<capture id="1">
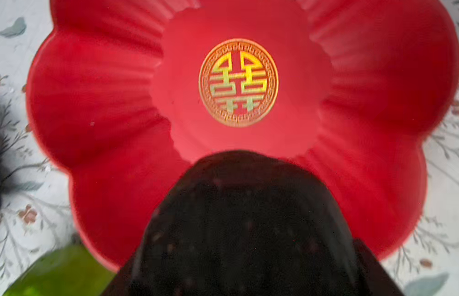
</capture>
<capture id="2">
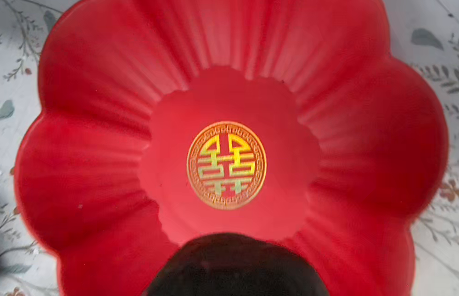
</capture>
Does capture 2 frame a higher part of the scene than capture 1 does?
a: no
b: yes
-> b
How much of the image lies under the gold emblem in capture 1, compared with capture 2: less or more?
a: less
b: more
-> b
